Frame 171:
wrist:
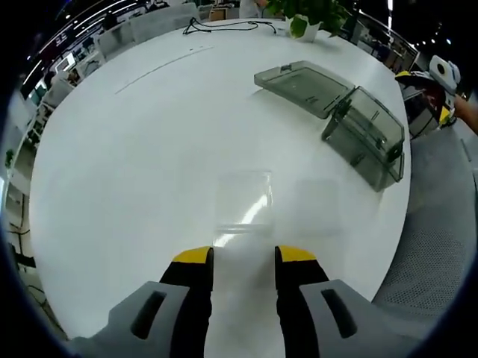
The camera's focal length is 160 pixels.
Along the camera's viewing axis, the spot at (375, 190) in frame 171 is fifteen centimetres out.
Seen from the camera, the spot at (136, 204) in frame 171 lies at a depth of fourteen centimetres.
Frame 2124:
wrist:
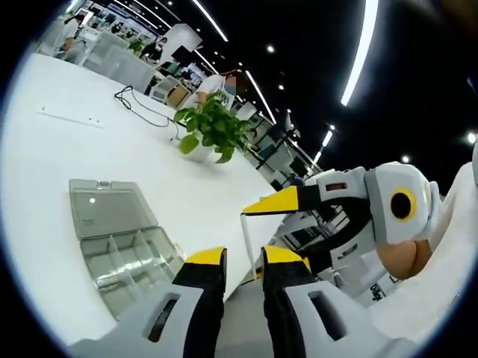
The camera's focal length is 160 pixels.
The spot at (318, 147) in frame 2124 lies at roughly four hundred ninety-six centimetres from the camera.
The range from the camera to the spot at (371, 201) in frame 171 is fifteen centimetres.
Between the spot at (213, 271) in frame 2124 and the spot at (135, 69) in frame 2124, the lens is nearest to the spot at (213, 271) in frame 2124.
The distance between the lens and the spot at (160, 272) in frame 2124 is twenty-one centimetres.
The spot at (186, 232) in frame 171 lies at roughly thirteen centimetres from the camera.
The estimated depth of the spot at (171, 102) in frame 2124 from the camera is three hundred eighty-nine centimetres.
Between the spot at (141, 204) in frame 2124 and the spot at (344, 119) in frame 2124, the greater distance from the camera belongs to the spot at (344, 119) in frame 2124.
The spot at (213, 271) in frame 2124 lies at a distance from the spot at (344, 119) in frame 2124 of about four hundred one centimetres.
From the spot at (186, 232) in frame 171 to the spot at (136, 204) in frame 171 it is six centimetres.
